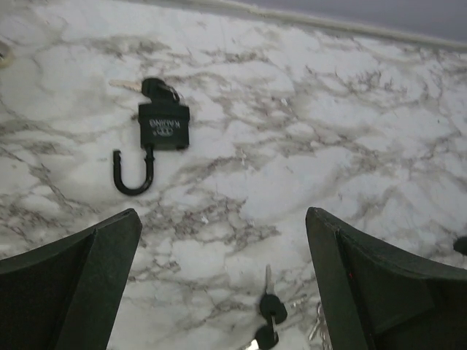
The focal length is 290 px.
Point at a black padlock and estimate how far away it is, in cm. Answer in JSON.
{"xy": [163, 118], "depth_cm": 31.2}
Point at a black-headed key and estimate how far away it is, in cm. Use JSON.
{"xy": [273, 310], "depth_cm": 29.6}
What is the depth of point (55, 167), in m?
0.289
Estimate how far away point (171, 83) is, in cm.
36.1
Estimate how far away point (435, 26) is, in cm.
56.8
